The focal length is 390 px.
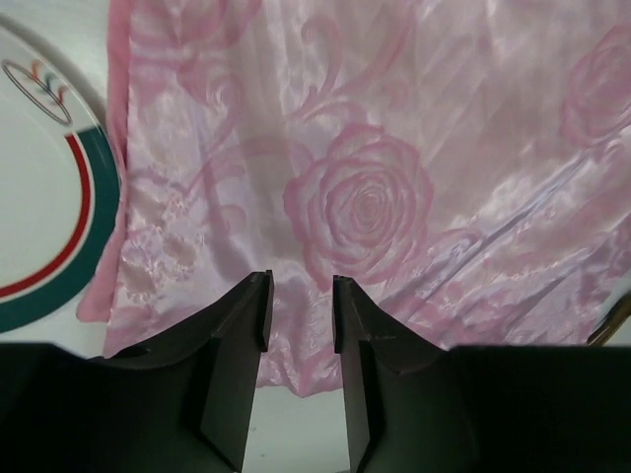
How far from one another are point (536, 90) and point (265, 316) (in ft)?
1.02

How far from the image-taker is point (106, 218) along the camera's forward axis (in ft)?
0.82

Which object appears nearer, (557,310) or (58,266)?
(58,266)

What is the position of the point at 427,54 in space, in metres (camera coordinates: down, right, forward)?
(-0.139, 0.084, 0.287)

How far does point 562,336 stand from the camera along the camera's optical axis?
17.99 inches

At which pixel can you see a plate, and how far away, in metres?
[39,227], 0.250 metres

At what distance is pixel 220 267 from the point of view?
296mm

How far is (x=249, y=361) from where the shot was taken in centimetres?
12.2

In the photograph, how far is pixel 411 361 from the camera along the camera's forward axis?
71mm

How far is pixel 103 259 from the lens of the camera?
256 millimetres

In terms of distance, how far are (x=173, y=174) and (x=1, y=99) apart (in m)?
0.10

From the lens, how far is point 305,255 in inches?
12.33

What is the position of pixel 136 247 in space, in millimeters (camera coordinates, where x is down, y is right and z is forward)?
(5, -127, 273)

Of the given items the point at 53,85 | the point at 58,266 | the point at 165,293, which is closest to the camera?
the point at 53,85

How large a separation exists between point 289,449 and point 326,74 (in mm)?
358

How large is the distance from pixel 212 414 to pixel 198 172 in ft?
0.70

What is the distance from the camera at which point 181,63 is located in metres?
0.24

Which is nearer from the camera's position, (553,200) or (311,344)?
(311,344)
